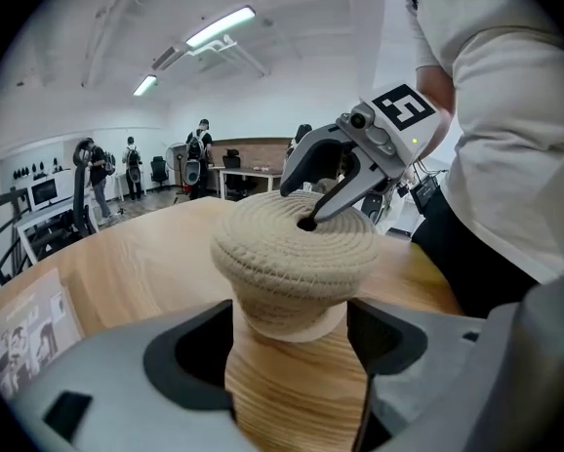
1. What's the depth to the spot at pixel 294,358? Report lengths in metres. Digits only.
0.12
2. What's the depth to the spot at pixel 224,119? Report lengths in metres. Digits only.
2.92
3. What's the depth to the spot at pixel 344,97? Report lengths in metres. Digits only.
1.89
